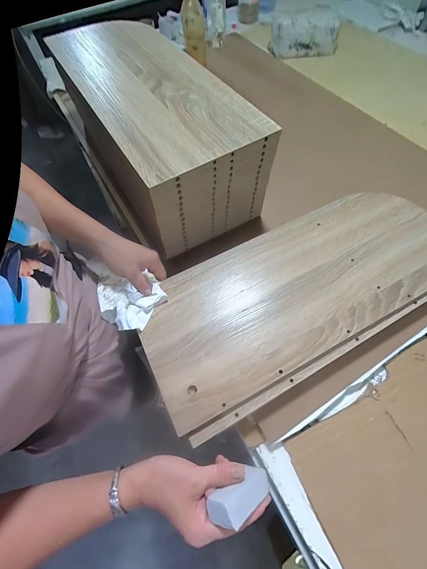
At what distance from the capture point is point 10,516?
0.266m

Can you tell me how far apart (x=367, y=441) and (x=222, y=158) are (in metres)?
0.482

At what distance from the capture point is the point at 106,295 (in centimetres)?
42.7

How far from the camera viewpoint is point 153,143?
40.4cm

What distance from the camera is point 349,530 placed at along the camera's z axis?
1.140 ft

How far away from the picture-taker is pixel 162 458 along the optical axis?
0.971 feet

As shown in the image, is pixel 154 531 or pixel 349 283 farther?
pixel 154 531

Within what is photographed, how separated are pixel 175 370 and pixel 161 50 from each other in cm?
63.9

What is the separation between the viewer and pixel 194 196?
0.430 m

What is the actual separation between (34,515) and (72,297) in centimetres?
23.5

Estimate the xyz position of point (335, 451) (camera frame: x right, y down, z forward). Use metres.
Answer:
(0.184, 0.251, 0.387)

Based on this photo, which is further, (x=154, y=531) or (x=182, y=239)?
(x=154, y=531)

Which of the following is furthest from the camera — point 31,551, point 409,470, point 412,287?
point 412,287

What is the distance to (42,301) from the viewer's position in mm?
263

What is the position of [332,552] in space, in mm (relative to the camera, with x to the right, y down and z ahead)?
(157, 354, 339)

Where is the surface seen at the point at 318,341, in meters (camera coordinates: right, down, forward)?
(0.162, 0.088, 0.396)

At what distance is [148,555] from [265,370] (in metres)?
1.098

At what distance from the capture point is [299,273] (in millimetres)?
455

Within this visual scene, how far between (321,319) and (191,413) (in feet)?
0.809

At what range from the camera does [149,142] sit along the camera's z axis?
1.331 feet

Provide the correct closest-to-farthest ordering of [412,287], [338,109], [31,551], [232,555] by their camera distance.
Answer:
[31,551] < [412,287] < [338,109] < [232,555]

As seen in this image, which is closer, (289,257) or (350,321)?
(350,321)

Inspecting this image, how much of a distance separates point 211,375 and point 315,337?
17.0 centimetres
